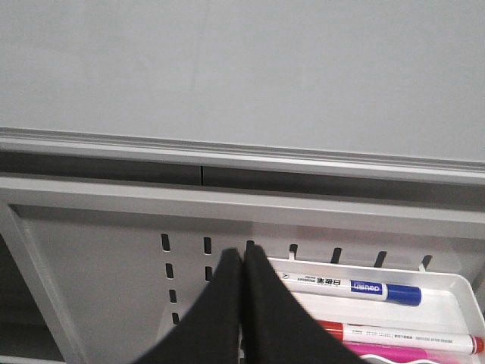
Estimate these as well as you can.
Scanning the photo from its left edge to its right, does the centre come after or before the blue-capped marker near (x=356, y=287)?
before
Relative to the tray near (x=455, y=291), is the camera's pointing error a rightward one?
no
